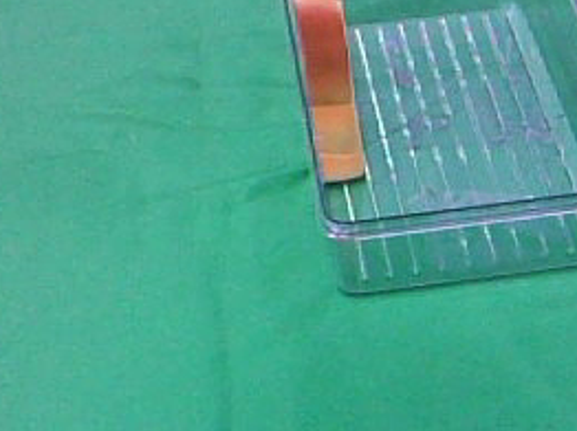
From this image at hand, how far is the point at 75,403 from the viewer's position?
1.376ft

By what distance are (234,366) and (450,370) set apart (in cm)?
8.4

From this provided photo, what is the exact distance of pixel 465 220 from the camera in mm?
415

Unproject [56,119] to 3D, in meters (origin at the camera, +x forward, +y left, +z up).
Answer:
(0.527, 0.111, 0.046)

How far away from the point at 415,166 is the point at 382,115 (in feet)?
0.12

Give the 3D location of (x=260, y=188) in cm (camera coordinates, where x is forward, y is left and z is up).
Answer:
(48.8, 1.2, 1.2)

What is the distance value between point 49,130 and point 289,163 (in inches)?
4.64

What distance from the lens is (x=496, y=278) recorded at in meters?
0.45

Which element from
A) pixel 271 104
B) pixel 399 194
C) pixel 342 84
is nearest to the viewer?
pixel 342 84

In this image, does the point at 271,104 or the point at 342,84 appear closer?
the point at 342,84

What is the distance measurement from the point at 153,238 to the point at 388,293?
10.6 centimetres

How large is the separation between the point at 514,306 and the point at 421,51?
161 mm

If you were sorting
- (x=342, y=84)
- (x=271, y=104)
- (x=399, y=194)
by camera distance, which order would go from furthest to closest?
(x=271, y=104), (x=399, y=194), (x=342, y=84)

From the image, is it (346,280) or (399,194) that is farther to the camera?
(399,194)

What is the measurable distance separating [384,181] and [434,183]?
0.02 metres

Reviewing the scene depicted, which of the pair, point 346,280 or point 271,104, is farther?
point 271,104

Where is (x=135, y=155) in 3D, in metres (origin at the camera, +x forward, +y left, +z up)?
(0.508, 0.071, 0.028)

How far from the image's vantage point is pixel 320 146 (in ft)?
1.53

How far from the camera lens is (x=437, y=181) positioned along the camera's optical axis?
0.48 m

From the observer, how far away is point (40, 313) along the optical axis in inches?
17.72

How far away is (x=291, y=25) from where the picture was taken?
0.45 meters

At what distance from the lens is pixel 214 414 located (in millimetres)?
411

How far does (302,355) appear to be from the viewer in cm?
42.7
